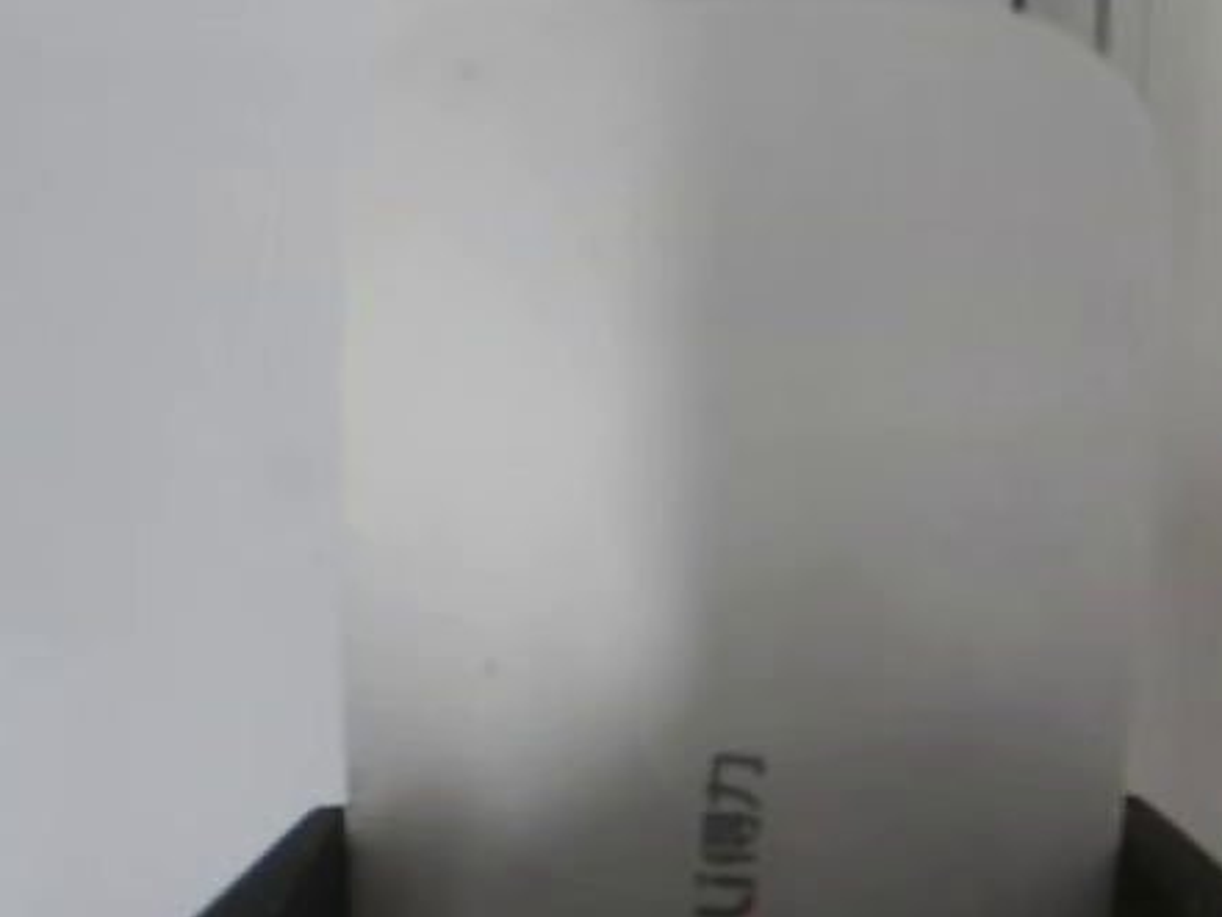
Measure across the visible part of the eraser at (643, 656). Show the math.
True size: about 6.1 cm
Opposite edges: (347, 656), (1129, 656)
Apparent size = 1129 - 347 = 782 px
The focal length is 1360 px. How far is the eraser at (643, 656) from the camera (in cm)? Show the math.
Distance = focal length * true size / apparent size = 1360 * 6.1 / 782 = 10.6 cm
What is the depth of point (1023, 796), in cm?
10.6
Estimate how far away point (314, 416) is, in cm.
21.3
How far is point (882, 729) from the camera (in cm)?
10.3
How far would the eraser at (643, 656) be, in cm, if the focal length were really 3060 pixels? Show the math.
Distance = focal length * true size / apparent size = 3060 * 6.1 / 782 = 23.9 cm
